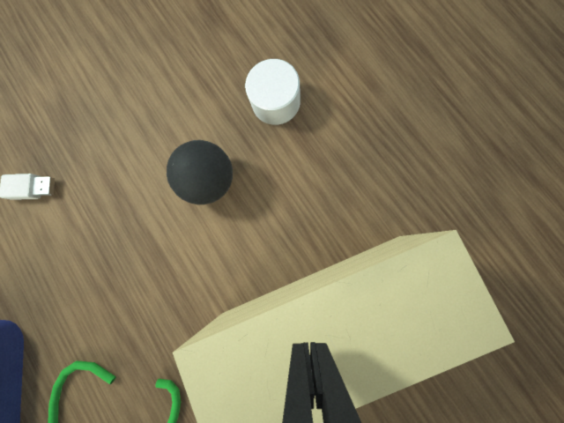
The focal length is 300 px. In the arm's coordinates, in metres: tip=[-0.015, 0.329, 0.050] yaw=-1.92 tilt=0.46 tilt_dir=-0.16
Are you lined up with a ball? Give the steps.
Ball: at (199, 172)
Where the gripper would land: (308, 338)
Gap right in the picture ≈ -0.058 m
Gap up in the picture ≈ 0.079 m
Picture right, in the arm's axes = (cos(yaw), sin(yaw)) = (cos(-1.92), sin(-1.92)) = (-0.342, -0.940)
Picture up, in the arm's axes = (-sin(yaw), cos(yaw)) = (0.940, -0.342)
Move = gap right × picture right + gap up × picture up = -0.058 × (-0.342, -0.940) + 0.079 × (0.940, -0.342) = (0.094, 0.028) m
Target = tip + move = (-0.015, 0.329) + (0.094, 0.028) = (0.079, 0.357) m
Length of the move = √(0.094² + 0.028²) = 0.098 m
Lined up (within 0.02 m)? 0.098 ≥ 0.02, so no
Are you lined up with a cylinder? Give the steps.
Cylinder: at (273, 91)
Where the gripper would land: (308, 338)
Gap right in the picture ≈ -0.018 m
Gap up in the picture ≈ 0.132 m
Picture right, in the arm's axes = (cos(yaw), sin(yaw)) = (cos(-1.92), sin(-1.92)) = (-0.342, -0.940)
Picture up, in the arm's axes = (-sin(yaw), cos(yaw)) = (0.940, -0.342)
Move = gap right × picture right + gap up × picture up = -0.018 × (-0.342, -0.940) + 0.132 × (0.940, -0.342) = (0.130, -0.028) m
Target = tip + move = (-0.015, 0.329) + (0.130, -0.028) = (0.115, 0.301) m
Length of the move = √(0.130² + (-0.028)²) = 0.133 m
Lined up (within 0.02 m)? 0.133 ≥ 0.02, so no
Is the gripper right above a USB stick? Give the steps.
USB stick: at (25, 186)
Where the gripper would land: (308, 338)
Gap right in the picture ≈ -0.191 m
Gap up in the picture ≈ 0.080 m
Picture right, in the arm's axes = (cos(yaw), sin(yaw)) = (cos(-1.92), sin(-1.92)) = (-0.342, -0.940)
Picture up, in the arm's axes = (-sin(yaw), cos(yaw)) = (0.940, -0.342)
Move = gap right × picture right + gap up × picture up = -0.191 × (-0.342, -0.940) + 0.080 × (0.940, -0.342) = (0.141, 0.152) m
Target = tip + move = (-0.015, 0.329) + (0.141, 0.152) = (0.126, 0.481) m
Length of the move = √(0.141² + 0.152²) = 0.207 m
Lined up (within 0.02 m)? 0.207 ≥ 0.02, so no
